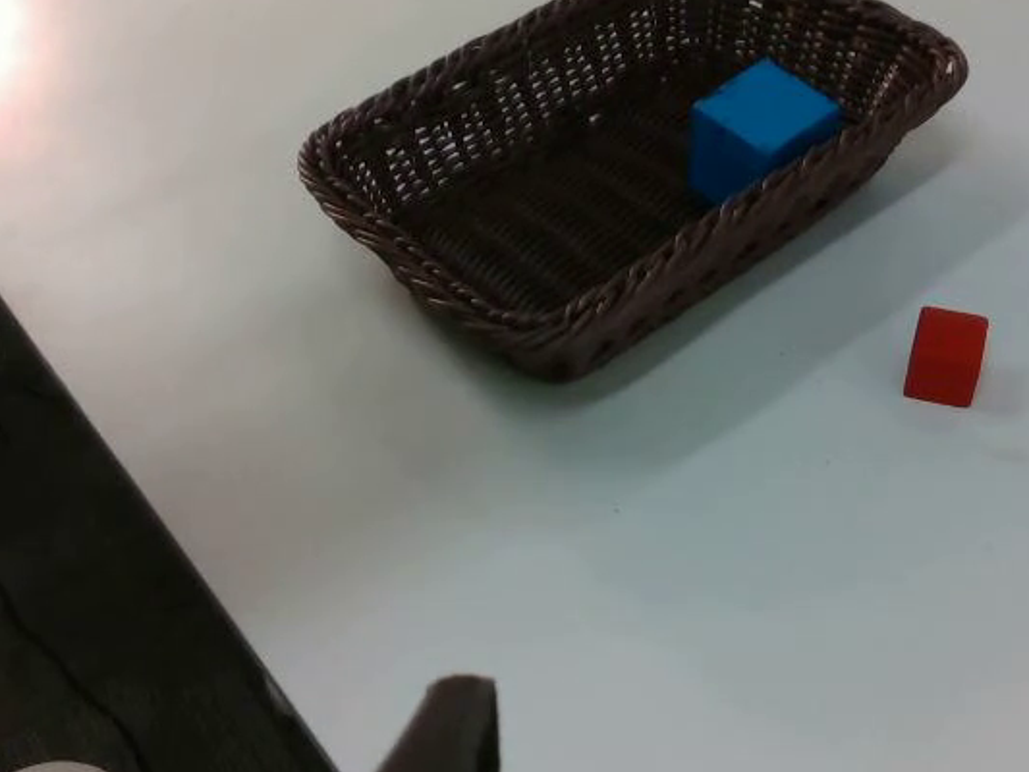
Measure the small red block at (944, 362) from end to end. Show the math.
Actual size ≈ 4.0 cm
Opposite edges: (937, 403), (955, 312)
Apparent size = √((955 − 937)² + (403 − 312)²) = 93 px
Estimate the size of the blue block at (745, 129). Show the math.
Actual size ≈ 6.7 cm
Opposite edges: (689, 163), (813, 88)
Apparent size = √((813 − 689)² + (163 − 88)²) = 145 px
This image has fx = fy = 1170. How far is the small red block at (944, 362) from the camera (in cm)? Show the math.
Depth = focal length × actual size ÷ apparent size = 1170 × 4.0 ÷ 93 = 50.3 cm
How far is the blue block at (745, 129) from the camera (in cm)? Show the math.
Depth = focal length × actual size ÷ apparent size = 1170 × 6.7 ÷ 145 = 54.1 cm
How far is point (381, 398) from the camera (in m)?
0.543
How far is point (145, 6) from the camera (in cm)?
79.4
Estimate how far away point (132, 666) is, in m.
1.376
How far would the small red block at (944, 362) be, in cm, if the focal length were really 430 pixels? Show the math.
Depth = focal length × actual size ÷ apparent size = 430 × 4.0 ÷ 93 = 18.5 cm
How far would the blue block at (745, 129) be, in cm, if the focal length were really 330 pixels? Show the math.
Depth = focal length × actual size ÷ apparent size = 330 × 6.7 ÷ 145 = 15.2 cm
